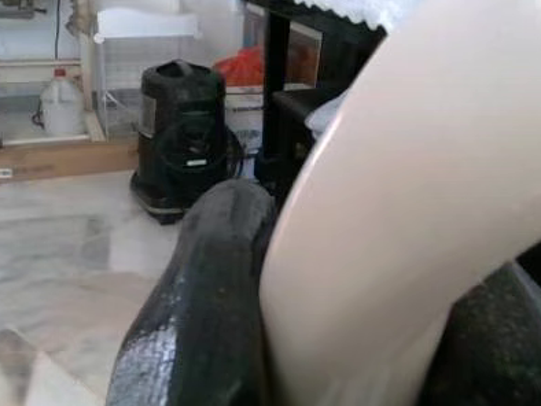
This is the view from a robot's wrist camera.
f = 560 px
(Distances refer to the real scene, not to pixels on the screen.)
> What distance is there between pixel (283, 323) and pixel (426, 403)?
2.4 centimeters
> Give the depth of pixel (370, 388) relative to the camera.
6.7 centimeters
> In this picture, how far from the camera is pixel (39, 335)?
110.1 centimeters
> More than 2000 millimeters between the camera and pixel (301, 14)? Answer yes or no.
no
